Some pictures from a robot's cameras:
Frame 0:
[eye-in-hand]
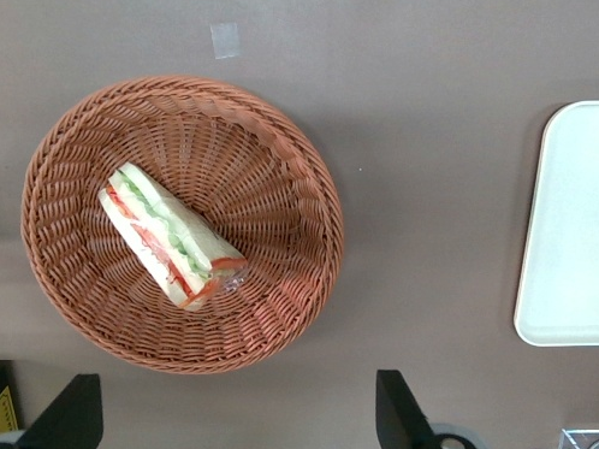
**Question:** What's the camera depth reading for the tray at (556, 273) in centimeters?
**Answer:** 51.2

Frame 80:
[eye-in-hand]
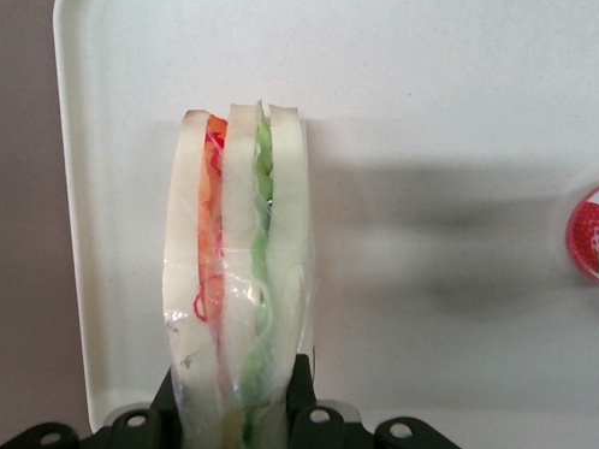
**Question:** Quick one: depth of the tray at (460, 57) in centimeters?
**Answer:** 20.0

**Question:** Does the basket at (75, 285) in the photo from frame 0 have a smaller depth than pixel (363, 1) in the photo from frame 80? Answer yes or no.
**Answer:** No.

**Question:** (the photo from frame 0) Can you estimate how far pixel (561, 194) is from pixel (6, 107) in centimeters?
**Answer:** 55.4

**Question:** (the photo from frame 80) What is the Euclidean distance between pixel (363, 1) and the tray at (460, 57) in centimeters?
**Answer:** 4.7

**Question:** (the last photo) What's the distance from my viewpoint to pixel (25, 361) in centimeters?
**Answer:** 25.5

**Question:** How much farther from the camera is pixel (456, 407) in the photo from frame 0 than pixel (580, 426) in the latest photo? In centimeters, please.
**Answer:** 32.9

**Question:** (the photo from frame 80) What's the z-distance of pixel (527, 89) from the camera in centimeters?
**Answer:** 20.2

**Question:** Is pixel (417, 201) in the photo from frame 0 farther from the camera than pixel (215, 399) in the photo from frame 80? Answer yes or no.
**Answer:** Yes.

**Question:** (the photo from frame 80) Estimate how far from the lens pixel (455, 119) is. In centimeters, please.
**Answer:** 20.7

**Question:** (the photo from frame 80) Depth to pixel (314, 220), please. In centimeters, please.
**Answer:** 22.2

